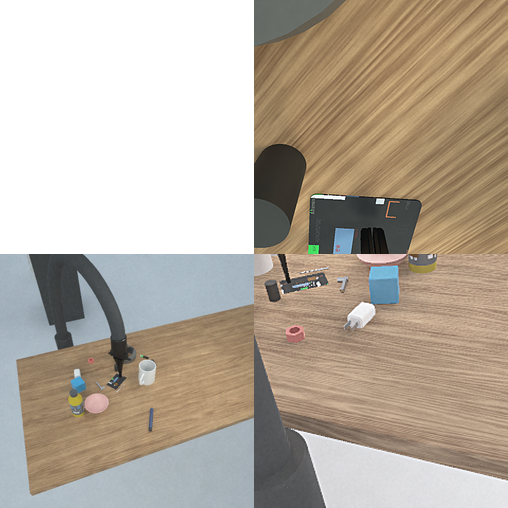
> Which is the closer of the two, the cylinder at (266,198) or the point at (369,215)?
the cylinder at (266,198)
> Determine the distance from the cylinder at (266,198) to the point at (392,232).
7.6 centimeters
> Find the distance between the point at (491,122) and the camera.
9.8 centimeters
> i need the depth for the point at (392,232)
11.6 centimeters
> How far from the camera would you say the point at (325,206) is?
10.3 centimeters
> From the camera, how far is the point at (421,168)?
10.3 centimeters
